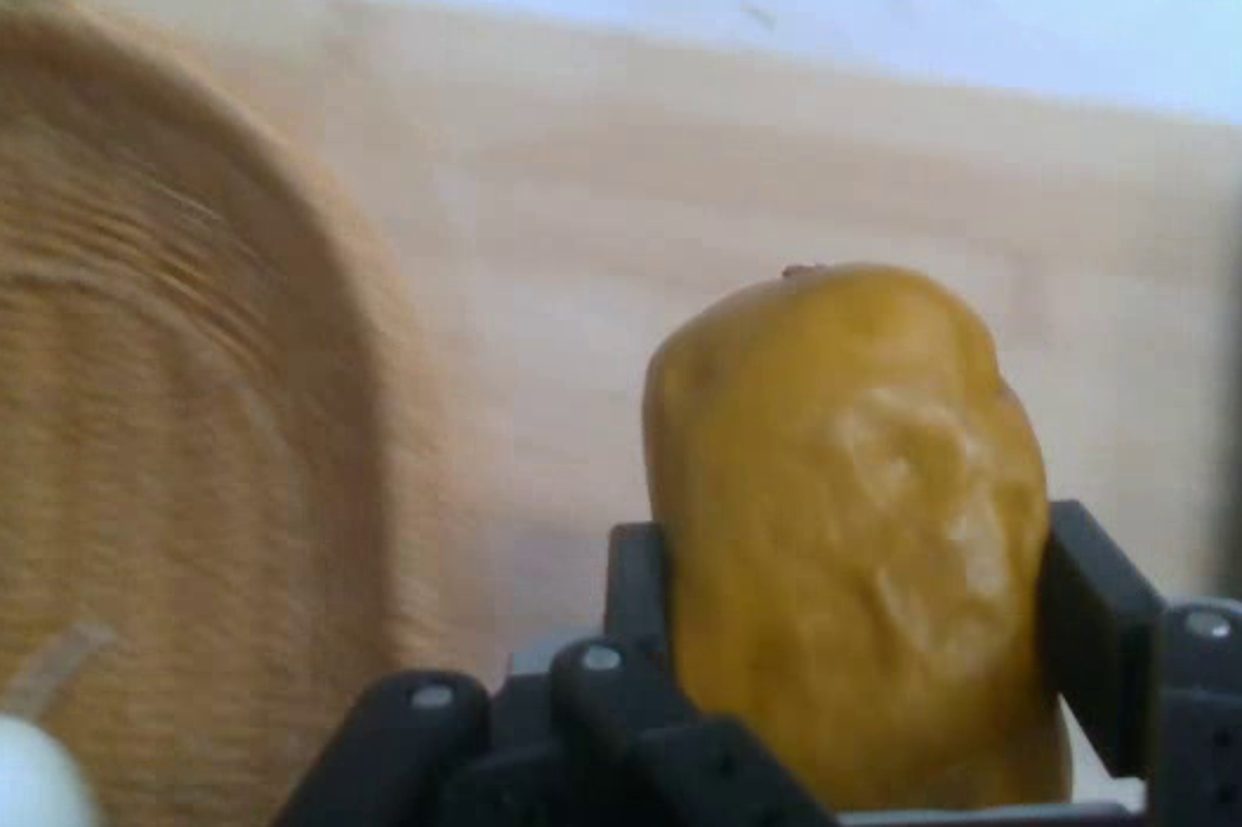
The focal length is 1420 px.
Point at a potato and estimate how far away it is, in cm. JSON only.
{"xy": [861, 517], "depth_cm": 16.1}
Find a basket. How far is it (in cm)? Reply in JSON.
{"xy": [119, 470], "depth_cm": 35.9}
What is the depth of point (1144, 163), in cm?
37.6
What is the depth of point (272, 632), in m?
0.345
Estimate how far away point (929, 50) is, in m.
0.389
